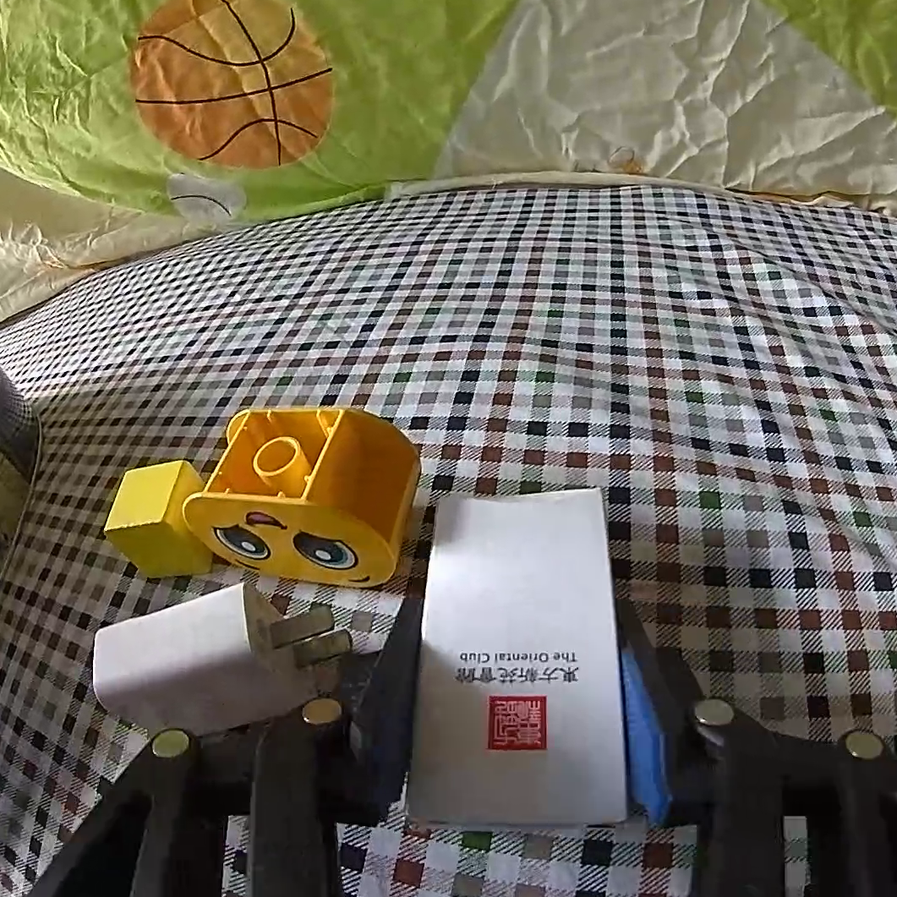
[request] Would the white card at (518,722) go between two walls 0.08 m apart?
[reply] Yep
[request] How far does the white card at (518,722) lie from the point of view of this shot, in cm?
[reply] About 9.0 cm
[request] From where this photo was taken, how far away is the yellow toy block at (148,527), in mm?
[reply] About 125 mm
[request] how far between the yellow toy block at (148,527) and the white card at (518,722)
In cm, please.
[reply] About 11.8 cm
